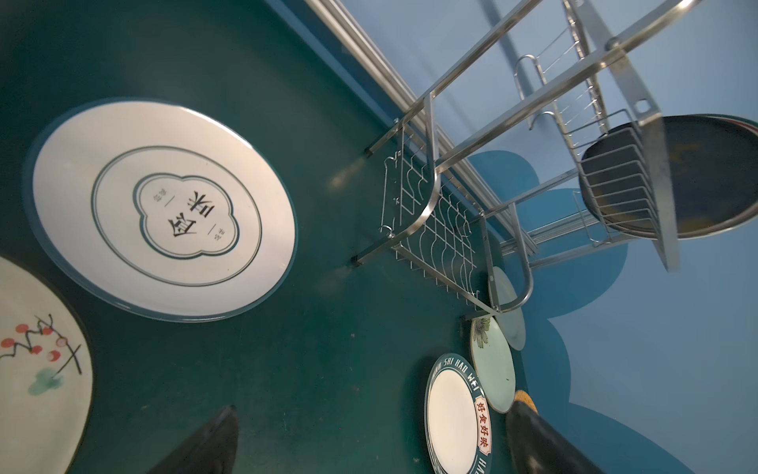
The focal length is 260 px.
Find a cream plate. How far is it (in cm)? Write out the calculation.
Position in the image: (162, 214)
Edges: (113, 303), (207, 116)
Size in pixels = sqrt((207 - 113)^2 + (303 - 116)^2) = 209 px
Actual size: about 18.3 cm
Depth = focal length * actual size / size in pixels = 260 * 18.3 / 209 = 22.8 cm
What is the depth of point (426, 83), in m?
0.52
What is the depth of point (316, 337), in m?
0.31
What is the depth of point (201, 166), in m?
0.26
